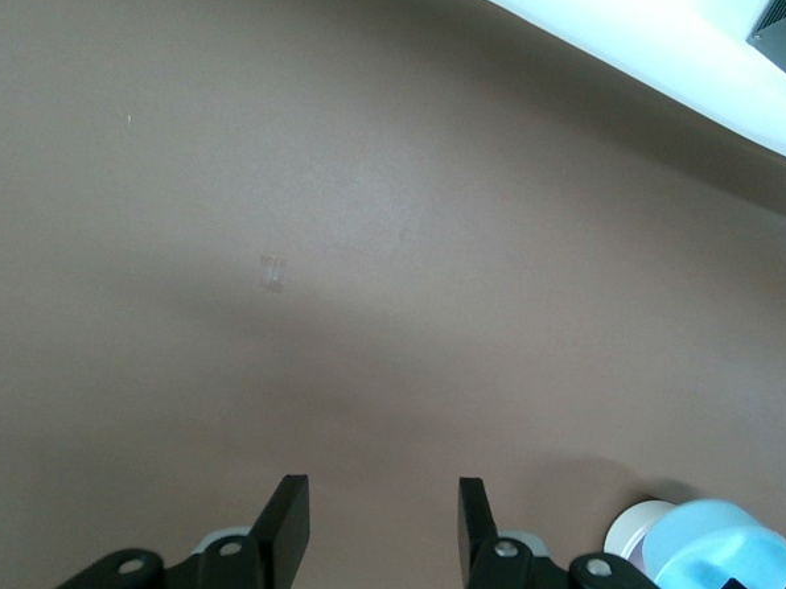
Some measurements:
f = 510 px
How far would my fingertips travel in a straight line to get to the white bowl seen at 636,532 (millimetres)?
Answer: roughly 402 mm
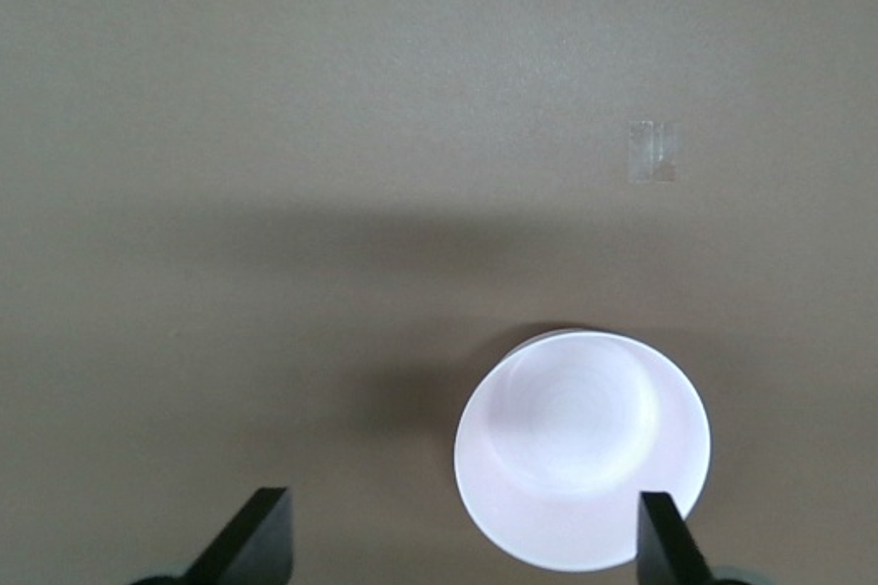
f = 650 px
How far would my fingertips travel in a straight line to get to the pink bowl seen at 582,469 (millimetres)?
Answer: roughly 195 mm
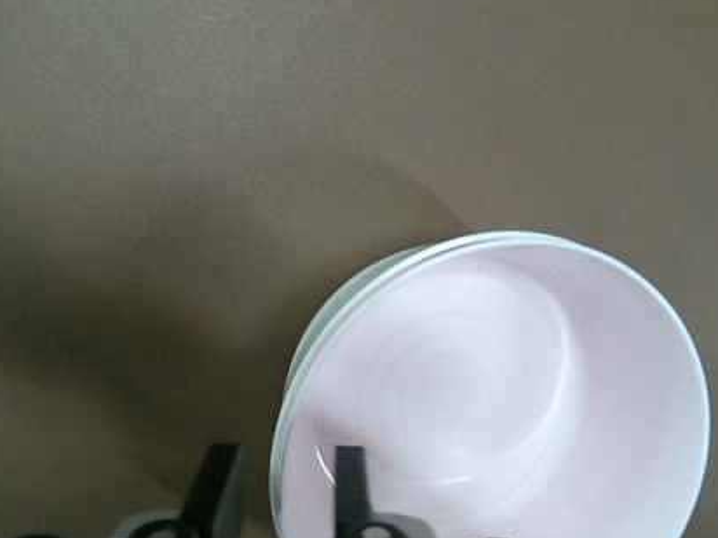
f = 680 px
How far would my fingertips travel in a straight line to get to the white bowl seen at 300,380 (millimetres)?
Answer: roughly 28 mm
